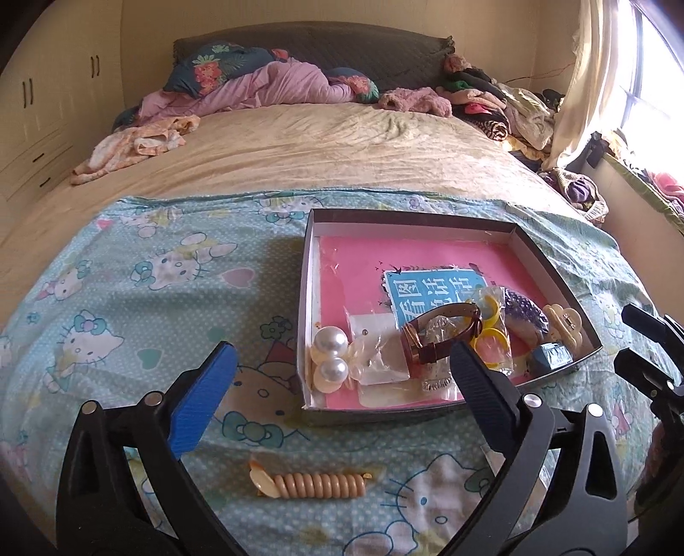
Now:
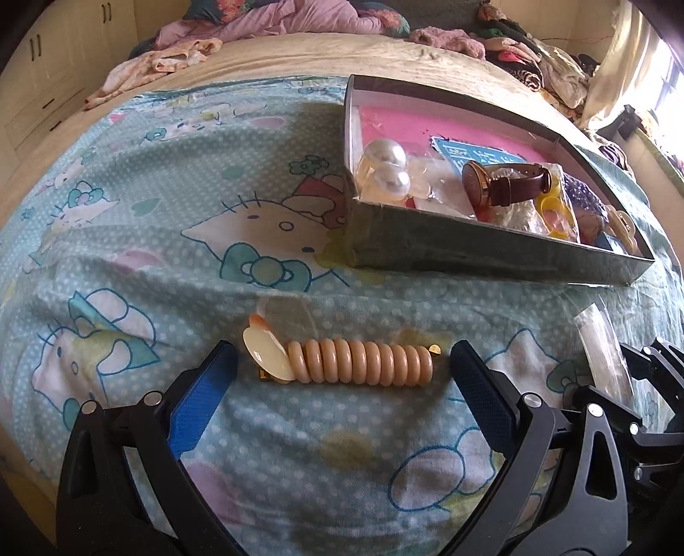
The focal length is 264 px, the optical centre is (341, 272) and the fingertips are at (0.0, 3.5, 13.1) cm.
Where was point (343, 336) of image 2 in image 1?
[307, 471]
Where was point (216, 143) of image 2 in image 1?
[199, 299]
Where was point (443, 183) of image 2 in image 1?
[383, 345]
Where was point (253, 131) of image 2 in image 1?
[227, 291]
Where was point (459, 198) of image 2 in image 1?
[396, 356]
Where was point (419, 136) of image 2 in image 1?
[373, 273]
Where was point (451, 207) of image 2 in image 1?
[387, 369]
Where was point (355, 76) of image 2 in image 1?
[314, 210]
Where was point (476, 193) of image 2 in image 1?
[409, 353]
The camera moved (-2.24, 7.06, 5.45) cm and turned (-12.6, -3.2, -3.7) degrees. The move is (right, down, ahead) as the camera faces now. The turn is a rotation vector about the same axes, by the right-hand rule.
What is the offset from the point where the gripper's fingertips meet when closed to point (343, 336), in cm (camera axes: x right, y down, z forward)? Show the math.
In image 1: (307, 471)
Lens distortion: too large to triangulate
Estimated depth ≈ 10.4 cm
Right of the camera = (x - centre x) × depth / focal length = (343 - 341) × 10.4 / 264 = 0.1 cm
Down from the camera = (y - centre y) × depth / focal length = (336 - 272) × 10.4 / 264 = 2.5 cm
Offset = (right, down, depth) - fingertips = (0.1, 2.5, 10.4) - (0.0, 3.5, 13.1) = (0.1, -1.0, -2.7) cm
If I closed now, would that point be between the fingertips? maybe
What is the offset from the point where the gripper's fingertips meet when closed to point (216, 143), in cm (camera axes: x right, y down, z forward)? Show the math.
In image 1: (199, 299)
Lens distortion: too large to triangulate
Estimated depth ≈ 17.8 cm
Right of the camera ≈ -10.1 cm
Down from the camera ≈ -10.5 cm
Offset = (right, down, depth) - fingertips = (-10.1, -10.5, 17.8) - (0.0, 3.5, 13.1) = (-10.1, -14.0, 4.7) cm
If I closed now, would that point be between the fingertips? no
